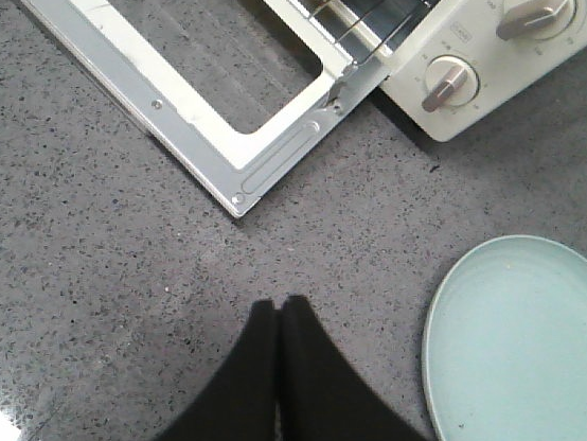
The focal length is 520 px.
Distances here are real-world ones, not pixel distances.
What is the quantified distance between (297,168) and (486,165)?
173mm

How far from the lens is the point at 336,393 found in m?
0.08

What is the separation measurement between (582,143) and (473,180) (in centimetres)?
14.3

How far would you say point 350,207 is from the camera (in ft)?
1.25

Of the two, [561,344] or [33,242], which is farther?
[561,344]

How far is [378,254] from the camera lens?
1.235ft

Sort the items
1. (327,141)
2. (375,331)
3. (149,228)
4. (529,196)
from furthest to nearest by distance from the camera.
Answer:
1. (529,196)
2. (327,141)
3. (375,331)
4. (149,228)

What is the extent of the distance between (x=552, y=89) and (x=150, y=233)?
40.5 cm

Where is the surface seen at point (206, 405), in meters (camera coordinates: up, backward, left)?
(-0.026, -0.075, 0.012)

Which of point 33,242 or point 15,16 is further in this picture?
point 15,16

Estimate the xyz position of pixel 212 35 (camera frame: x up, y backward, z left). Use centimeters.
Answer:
(13.8, -38.2, 6.1)

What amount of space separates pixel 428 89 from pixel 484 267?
0.460ft

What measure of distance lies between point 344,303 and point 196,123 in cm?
15.5

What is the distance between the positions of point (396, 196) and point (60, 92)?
0.25 metres

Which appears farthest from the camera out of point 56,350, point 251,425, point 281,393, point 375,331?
point 375,331

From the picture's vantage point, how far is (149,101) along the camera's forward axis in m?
0.31

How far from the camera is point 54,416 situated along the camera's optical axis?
0.904 feet

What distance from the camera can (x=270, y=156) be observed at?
0.33m

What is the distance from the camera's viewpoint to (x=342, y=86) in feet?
1.19

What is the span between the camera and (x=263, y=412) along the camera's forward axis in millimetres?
73

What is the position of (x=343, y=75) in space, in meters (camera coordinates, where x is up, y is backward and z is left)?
(0.103, -0.365, -0.036)

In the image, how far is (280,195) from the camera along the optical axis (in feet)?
1.20

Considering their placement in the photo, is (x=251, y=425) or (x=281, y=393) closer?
(x=251, y=425)
